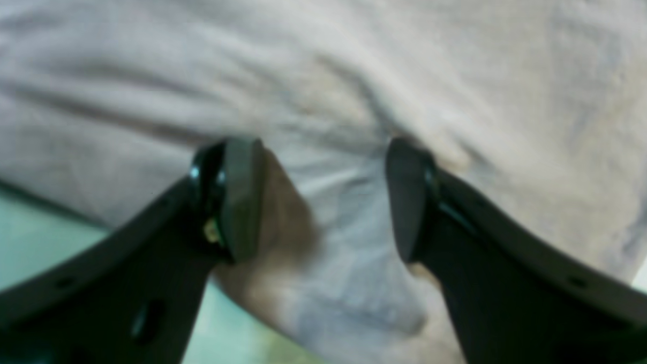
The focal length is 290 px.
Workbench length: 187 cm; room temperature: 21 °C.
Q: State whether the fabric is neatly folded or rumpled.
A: The fabric is rumpled, with soft creases across it.
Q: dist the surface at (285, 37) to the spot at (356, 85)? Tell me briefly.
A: Approximately 3.0 cm.
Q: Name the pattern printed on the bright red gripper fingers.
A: The gripper fingers are black, not red.
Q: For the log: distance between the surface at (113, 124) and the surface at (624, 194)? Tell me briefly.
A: Straight line: 18.2 cm.
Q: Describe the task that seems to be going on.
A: A gripper seems to be picking up or handling a piece of fabric.
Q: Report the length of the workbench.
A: The workbench is 187 cm long.
